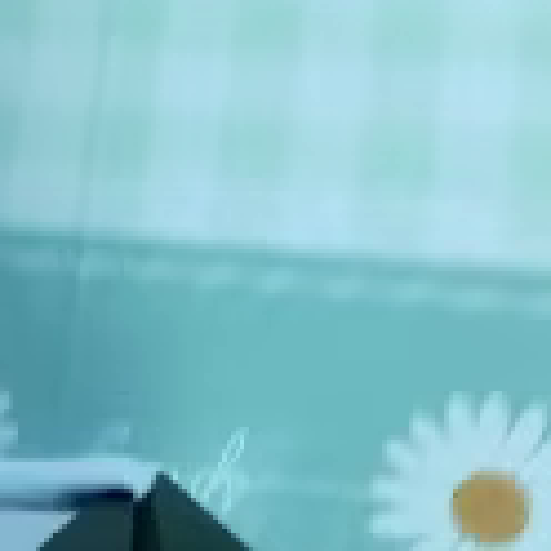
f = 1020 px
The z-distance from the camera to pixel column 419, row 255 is 56.7 centimetres.
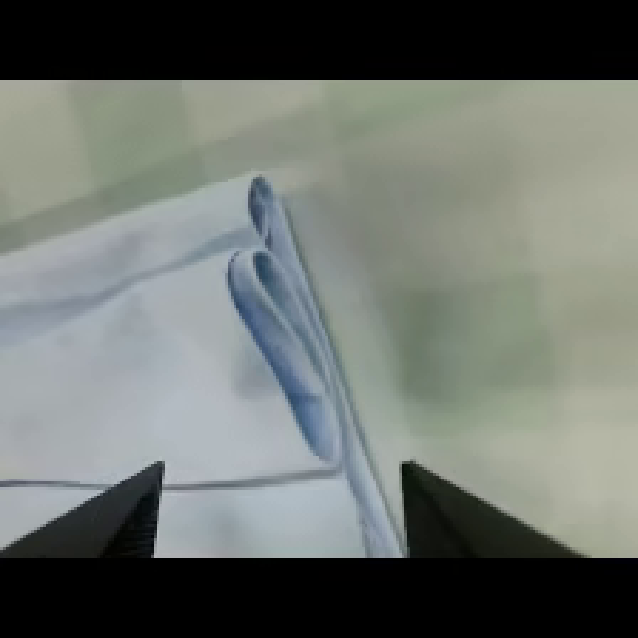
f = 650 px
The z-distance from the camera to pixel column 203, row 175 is 19.0 centimetres.
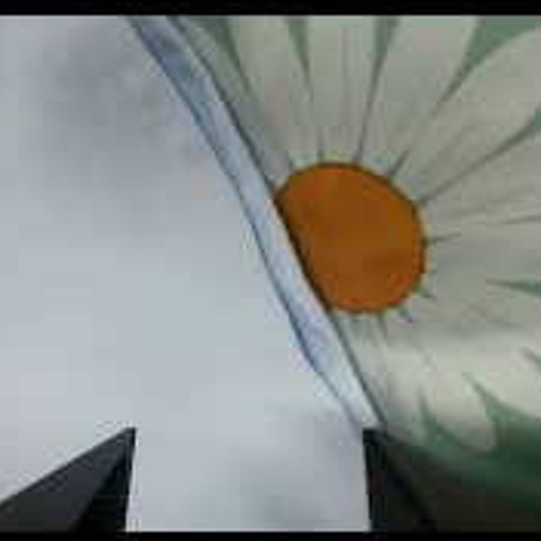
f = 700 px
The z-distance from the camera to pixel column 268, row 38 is 15.5 centimetres.
